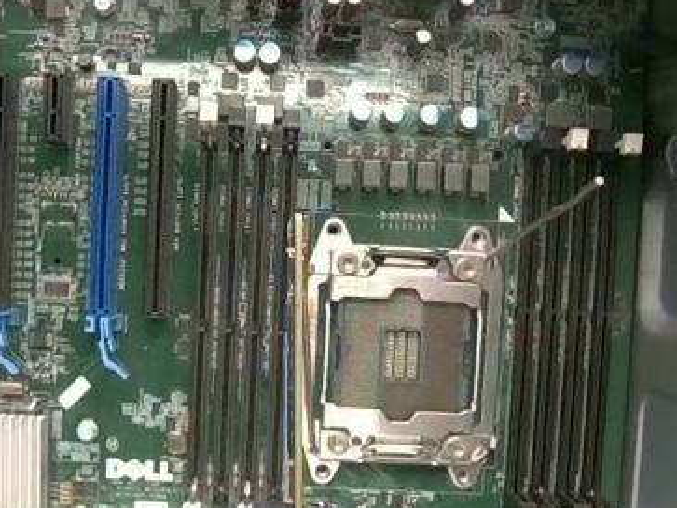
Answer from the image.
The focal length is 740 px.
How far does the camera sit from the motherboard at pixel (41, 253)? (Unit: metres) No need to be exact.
Roughly 0.28 metres from the viewpoint.
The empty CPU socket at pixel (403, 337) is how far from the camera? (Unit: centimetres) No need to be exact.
I'd say 29 centimetres.
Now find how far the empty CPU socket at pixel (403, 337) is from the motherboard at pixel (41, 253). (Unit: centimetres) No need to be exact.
Close to 14 centimetres.
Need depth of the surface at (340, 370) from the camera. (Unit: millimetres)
284 millimetres from the camera.
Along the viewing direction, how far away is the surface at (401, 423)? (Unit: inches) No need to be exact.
About 11 inches from the camera.
